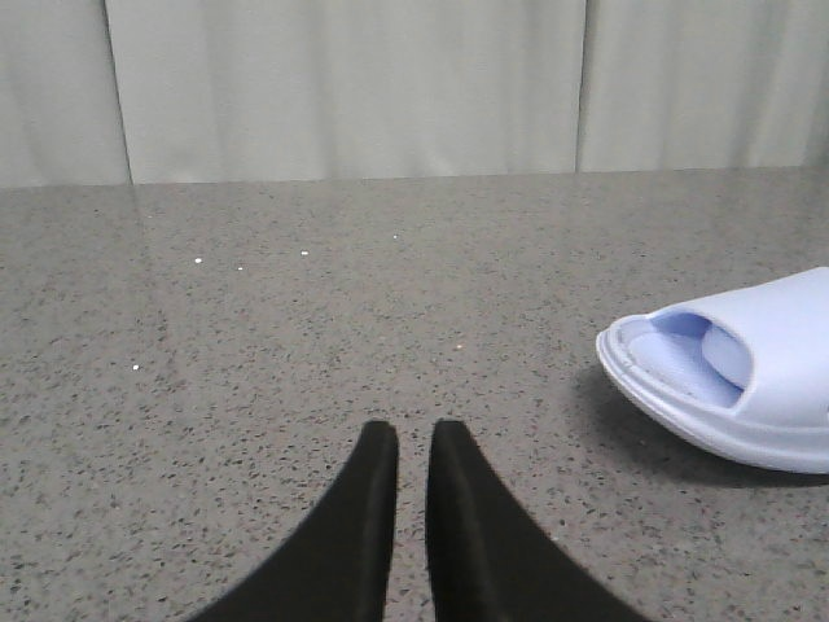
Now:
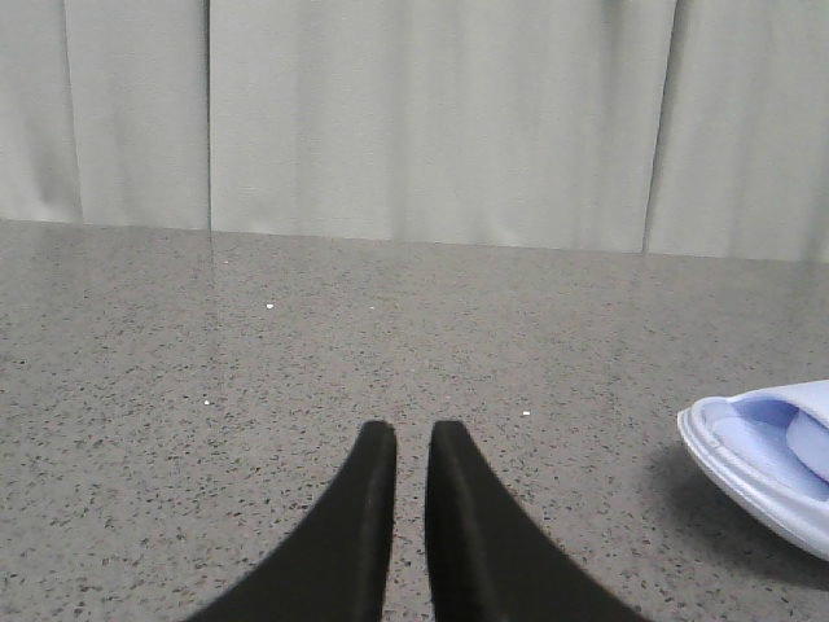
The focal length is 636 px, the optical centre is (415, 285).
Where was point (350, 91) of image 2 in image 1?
[262, 23]
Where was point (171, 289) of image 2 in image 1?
[92, 251]
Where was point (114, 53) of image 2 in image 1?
[0, 0]
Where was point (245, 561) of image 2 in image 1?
[182, 522]
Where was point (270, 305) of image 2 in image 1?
[198, 259]
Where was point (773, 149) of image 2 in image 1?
[698, 57]
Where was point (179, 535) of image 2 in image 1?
[113, 503]
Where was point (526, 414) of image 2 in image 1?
[459, 347]
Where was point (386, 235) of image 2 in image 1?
[318, 174]
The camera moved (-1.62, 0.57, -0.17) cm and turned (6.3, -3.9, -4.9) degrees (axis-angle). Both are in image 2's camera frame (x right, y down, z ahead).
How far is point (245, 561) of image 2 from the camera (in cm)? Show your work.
In image 1: (182, 522)
Lens distortion: small
With the camera's turn undone = (182, 522) rotated by (-6.3, 3.9, 4.9) degrees = (198, 579)
Disparity in x = 198 - 245 = -47 px
Pixels from centre = 198 - 415 = -217 px
Depth = (focal length · move right - pixels from centre · move ahead) / disparity = (636 · (-1.62) - (-217) · (-0.17)) / (-47) = (-1030.32 - 36.89) / (-47) = -1067.21 / (-47) = 22.7 cm
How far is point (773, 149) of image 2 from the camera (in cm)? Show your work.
In image 1: (698, 57)
Lens distortion: small
With the camera's turn undone = (698, 57) rotated by (-6.3, 3.9, 4.9) degrees = (758, 153)
Disparity in x = 758 - 773 = -15 px
Pixels from centre = 758 - 415 = 343 px
Depth = (focal length · move right - pixels from centre · move ahead) / disparity = (636 · (-1.62) - 343 · (-0.17)) / (-15) = (-1030.32 - (-58.31)) / (-15) = -972.01 / (-15) = 64.8 cm
